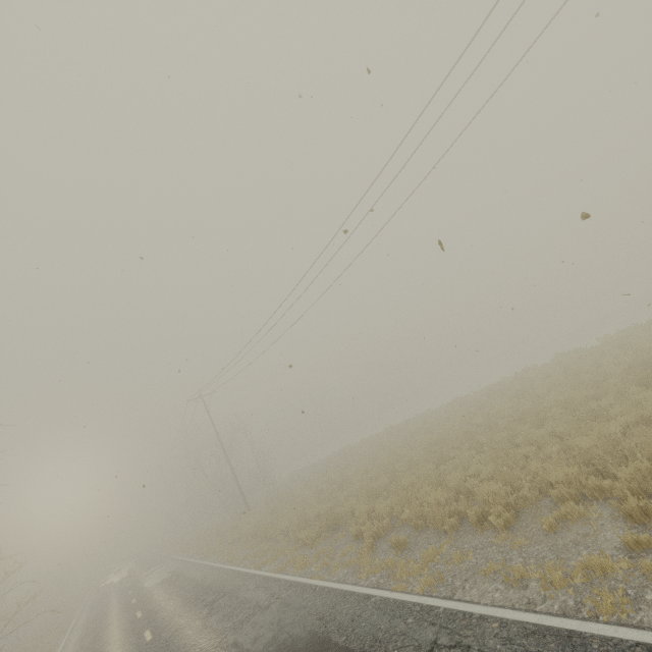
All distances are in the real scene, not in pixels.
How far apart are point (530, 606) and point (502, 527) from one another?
90.1 inches

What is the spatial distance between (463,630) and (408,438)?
59.6ft

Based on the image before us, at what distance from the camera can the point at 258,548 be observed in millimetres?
16500

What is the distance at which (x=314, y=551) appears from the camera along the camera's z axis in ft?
38.6

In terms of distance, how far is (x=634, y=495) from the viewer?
5.16m

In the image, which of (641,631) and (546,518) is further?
(546,518)

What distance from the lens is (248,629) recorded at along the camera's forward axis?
8188 millimetres

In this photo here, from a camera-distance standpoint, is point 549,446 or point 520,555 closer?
point 520,555

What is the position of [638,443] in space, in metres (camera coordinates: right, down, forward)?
(6.59, 2.48, 6.88)

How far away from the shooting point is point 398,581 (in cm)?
709

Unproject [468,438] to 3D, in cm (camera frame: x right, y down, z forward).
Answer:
(612, 485, 1403)

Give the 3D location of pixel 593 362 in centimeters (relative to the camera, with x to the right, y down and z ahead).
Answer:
(1194, 161, 1455)

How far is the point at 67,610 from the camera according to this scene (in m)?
33.8

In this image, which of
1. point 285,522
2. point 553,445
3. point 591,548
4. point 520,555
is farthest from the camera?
point 285,522

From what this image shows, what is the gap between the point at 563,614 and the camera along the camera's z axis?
4.30 m

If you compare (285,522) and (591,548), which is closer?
(591,548)

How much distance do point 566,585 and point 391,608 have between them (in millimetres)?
3043

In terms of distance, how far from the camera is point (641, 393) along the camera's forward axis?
8578 millimetres

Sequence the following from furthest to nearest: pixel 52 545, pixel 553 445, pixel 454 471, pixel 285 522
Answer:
pixel 52 545 → pixel 285 522 → pixel 454 471 → pixel 553 445
